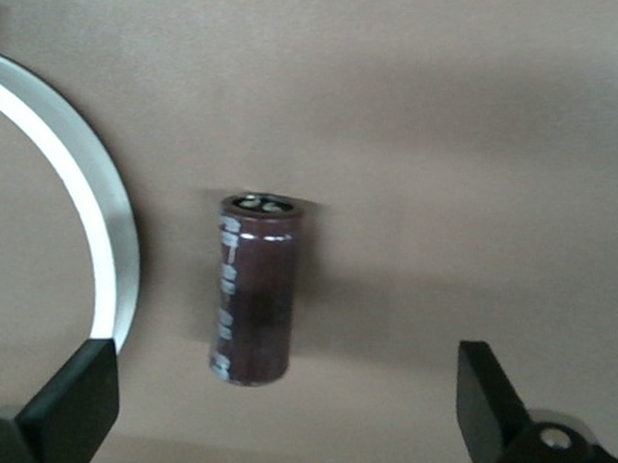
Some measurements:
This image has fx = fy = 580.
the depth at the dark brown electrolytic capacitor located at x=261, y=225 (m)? It's roughly 0.188m from the lens.
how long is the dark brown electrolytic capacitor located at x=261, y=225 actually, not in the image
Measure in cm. It's about 6.6cm long.
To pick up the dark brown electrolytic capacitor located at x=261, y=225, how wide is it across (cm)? Probably around 2.4cm.
